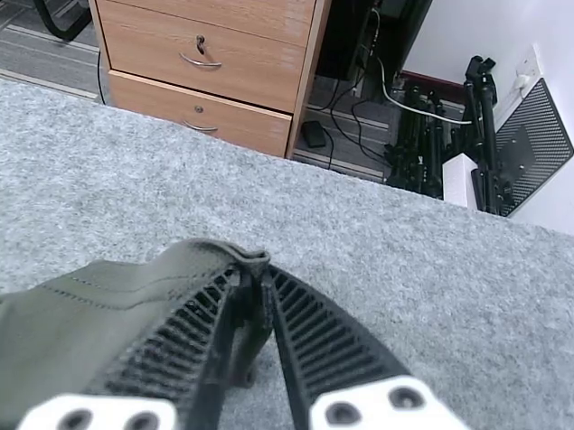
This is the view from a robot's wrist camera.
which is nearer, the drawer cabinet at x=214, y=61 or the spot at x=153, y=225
the spot at x=153, y=225
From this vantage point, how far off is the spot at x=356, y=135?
1.262 m
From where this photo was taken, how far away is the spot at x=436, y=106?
1.298 m
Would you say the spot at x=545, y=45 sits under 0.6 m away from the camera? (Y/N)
N
